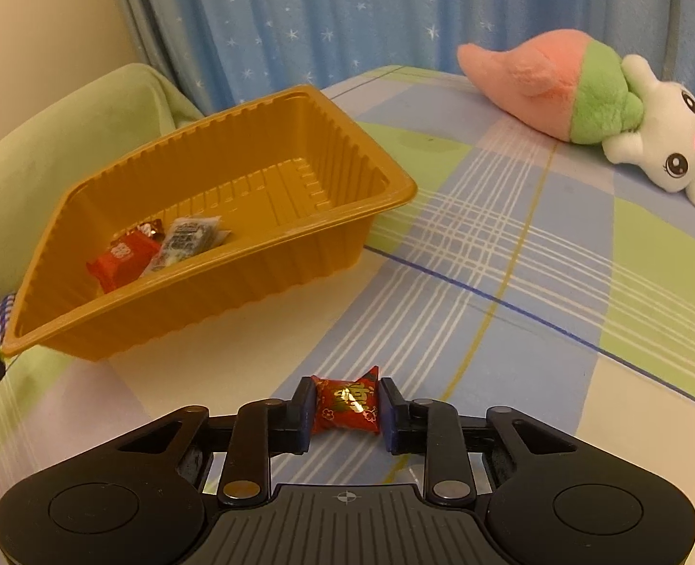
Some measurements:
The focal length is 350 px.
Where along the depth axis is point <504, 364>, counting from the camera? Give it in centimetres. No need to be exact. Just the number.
18

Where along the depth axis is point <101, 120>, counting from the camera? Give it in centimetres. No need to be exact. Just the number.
84

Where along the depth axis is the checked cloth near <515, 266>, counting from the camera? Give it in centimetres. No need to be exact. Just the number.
22

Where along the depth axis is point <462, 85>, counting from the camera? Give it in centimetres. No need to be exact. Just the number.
47

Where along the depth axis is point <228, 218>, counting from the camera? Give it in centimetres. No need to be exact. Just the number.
29

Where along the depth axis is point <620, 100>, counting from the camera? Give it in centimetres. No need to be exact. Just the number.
24

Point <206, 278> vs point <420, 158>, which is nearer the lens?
point <206, 278>

